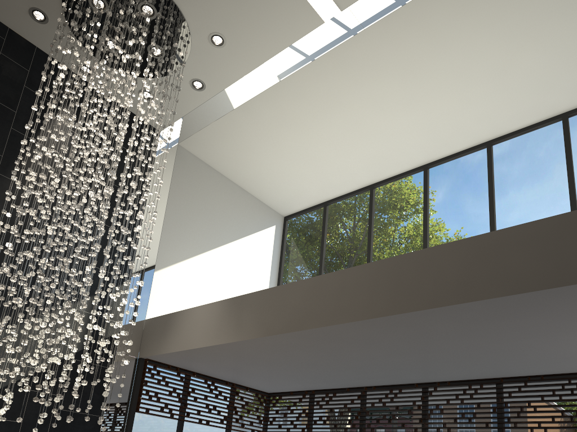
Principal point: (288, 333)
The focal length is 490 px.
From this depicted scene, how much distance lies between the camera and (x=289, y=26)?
4.95m

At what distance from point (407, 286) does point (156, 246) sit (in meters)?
3.82

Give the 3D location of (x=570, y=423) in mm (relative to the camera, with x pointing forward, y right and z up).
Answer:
(4785, 2777, -901)

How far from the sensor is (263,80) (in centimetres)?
565

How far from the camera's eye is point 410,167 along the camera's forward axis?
692cm

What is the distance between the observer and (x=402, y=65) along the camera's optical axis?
5.28 meters

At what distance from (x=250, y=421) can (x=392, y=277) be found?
12.9ft

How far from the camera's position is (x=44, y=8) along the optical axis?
500cm

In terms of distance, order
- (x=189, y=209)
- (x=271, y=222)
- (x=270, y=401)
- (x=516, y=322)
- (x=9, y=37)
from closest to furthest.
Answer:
(x=516, y=322), (x=9, y=37), (x=189, y=209), (x=270, y=401), (x=271, y=222)

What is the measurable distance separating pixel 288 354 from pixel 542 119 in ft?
13.8

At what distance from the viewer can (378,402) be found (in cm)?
616

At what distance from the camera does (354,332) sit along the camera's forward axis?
13.8ft

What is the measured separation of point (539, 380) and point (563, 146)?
279 centimetres

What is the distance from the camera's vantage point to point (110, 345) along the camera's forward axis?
568cm

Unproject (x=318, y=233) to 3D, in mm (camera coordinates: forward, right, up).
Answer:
(7869, 479, 1612)

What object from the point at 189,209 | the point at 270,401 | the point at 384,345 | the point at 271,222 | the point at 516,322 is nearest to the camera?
the point at 516,322

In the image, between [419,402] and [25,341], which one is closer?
[25,341]

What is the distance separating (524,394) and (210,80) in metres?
5.01

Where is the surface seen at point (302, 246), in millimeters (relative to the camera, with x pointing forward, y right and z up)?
(8011, 237, 1428)

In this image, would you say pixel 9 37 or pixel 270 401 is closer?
pixel 9 37

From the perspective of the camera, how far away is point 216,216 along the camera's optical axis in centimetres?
725

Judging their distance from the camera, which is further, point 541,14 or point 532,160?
point 532,160

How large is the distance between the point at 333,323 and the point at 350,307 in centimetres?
19
